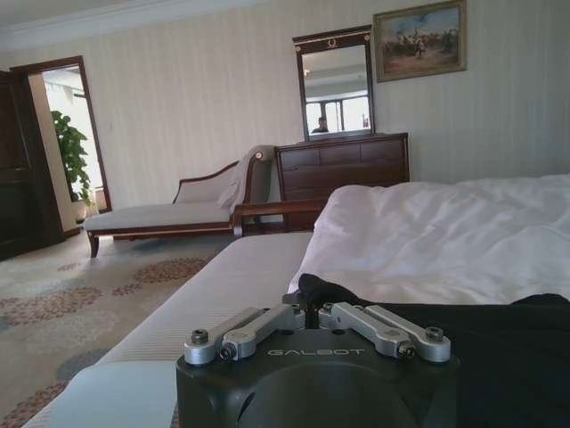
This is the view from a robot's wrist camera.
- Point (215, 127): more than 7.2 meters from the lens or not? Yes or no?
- no
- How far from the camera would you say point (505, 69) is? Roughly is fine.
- 3.2 meters
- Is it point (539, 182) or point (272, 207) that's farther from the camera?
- point (272, 207)
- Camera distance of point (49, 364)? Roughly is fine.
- 1.6 meters
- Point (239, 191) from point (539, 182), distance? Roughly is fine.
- 2.3 meters
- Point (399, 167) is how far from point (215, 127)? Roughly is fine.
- 1.9 meters
